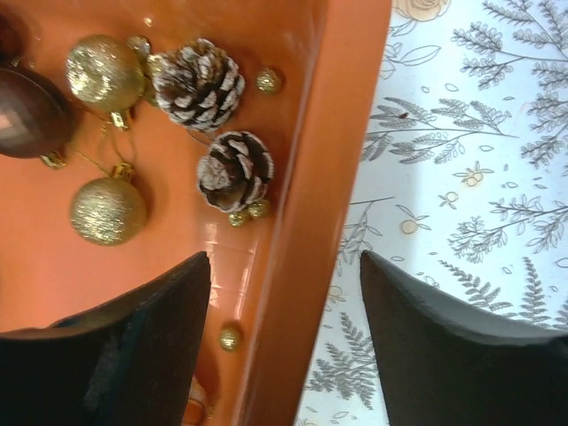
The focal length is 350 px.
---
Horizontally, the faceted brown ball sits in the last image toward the left.
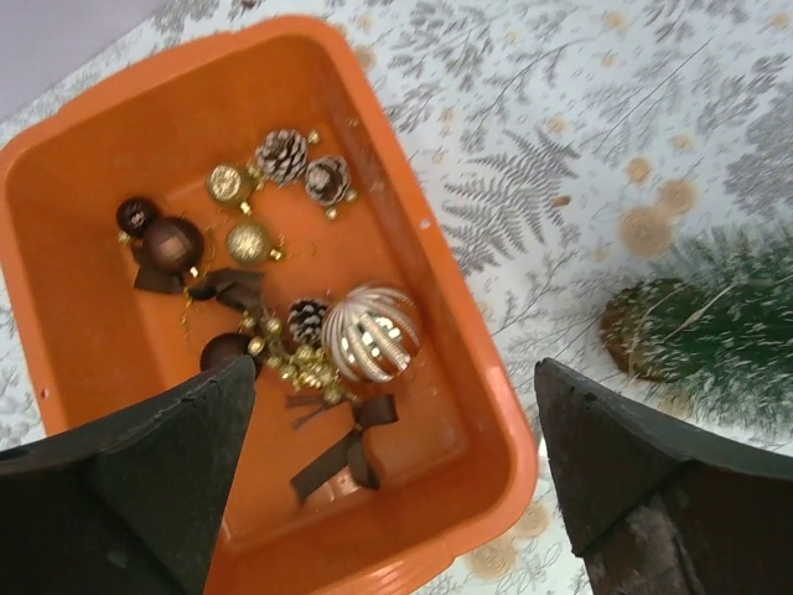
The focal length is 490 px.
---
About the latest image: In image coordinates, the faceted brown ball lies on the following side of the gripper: left.
